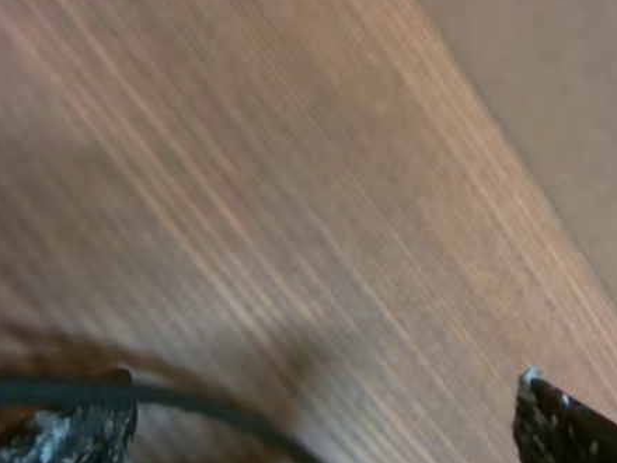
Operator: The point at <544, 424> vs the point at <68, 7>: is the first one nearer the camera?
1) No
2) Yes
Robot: 2
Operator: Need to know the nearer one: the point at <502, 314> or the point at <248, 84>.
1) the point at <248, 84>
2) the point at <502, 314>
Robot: 1
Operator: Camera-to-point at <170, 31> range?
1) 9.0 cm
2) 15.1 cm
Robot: 2
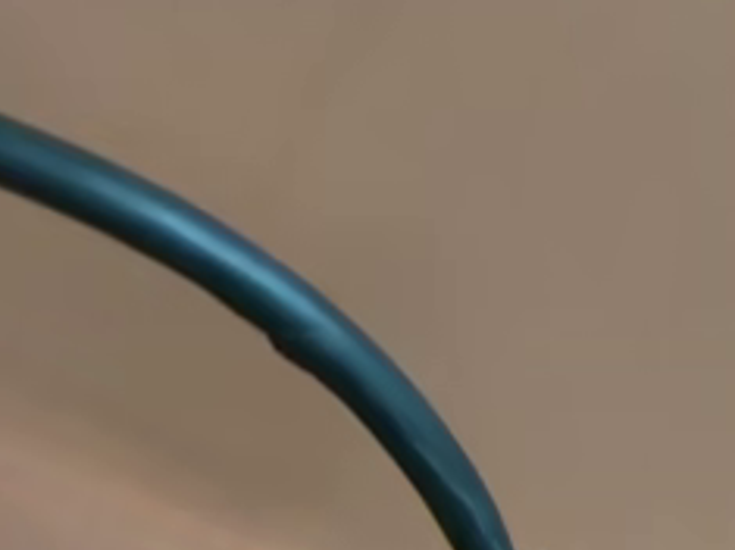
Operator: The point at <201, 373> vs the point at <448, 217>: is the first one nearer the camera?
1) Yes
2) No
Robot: 2
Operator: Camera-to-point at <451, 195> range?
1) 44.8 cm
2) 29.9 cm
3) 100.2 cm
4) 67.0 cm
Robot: 2
